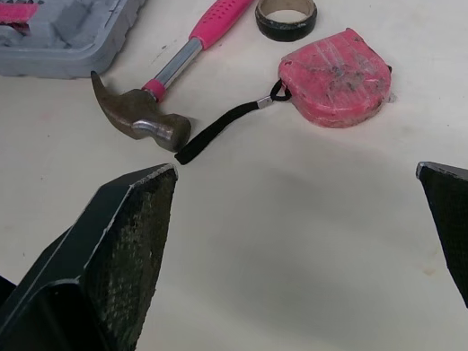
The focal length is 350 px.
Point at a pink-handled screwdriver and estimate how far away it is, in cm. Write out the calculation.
Pixel: (228, 9)
Opposite edges: (201, 18), (220, 37)
Span in pixels = sqrt((220 - 201)**2 + (37 - 18)**2) = 27 px
True span ~ 1.8 cm
Depth = focal length * true span / span in pixels = 350 * 1.8 / 27 = 23.3 cm
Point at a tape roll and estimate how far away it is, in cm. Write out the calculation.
Pixel: (278, 0)
Opposite edges: (256, 15), (316, 15)
Span in pixels = 316 - 256 = 60 px
True span ~ 4.2 cm
Depth = focal length * true span / span in pixels = 350 * 4.2 / 60 = 24.5 cm
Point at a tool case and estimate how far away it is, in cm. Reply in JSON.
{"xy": [60, 0], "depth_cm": 25.0}
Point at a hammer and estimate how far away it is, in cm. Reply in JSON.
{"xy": [132, 112], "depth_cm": 19.8}
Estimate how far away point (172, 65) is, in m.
0.223
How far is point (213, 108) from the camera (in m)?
0.217
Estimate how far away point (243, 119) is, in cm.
21.0
